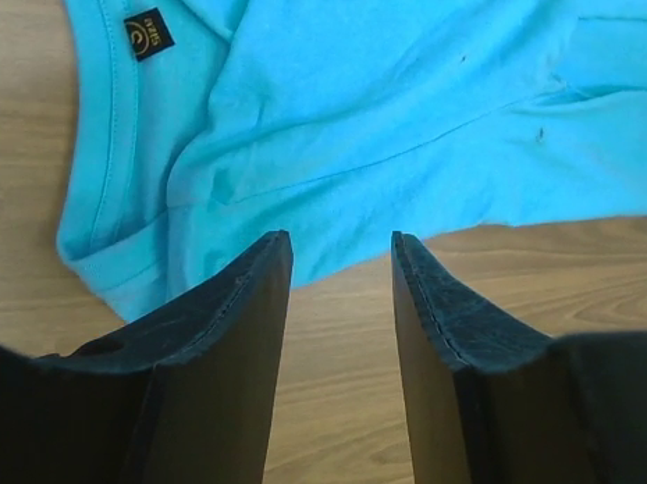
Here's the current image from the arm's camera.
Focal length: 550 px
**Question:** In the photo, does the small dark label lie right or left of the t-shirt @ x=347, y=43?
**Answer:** left

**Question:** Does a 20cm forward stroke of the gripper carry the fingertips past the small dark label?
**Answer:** yes

